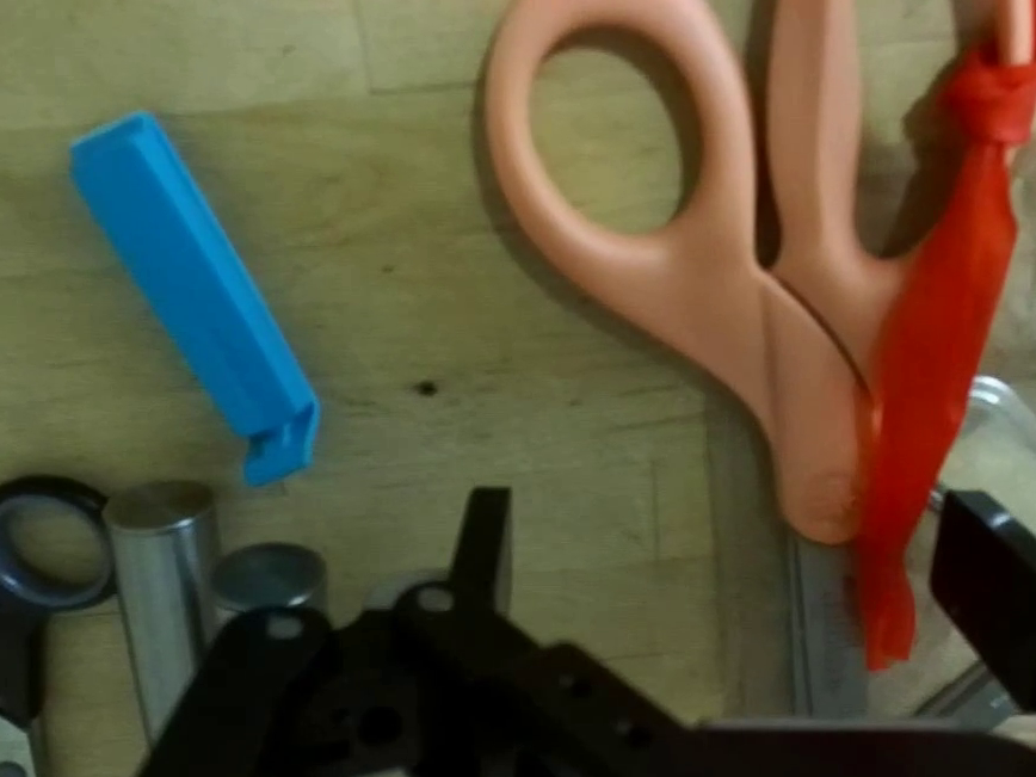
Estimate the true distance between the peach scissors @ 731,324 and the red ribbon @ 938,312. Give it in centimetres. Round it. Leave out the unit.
3
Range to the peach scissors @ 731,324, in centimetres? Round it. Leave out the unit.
15
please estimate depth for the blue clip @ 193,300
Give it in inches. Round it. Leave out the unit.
6
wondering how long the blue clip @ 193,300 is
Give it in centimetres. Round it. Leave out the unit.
6
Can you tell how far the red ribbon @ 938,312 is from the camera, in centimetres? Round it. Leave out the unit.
14
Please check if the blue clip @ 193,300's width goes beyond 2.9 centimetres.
No
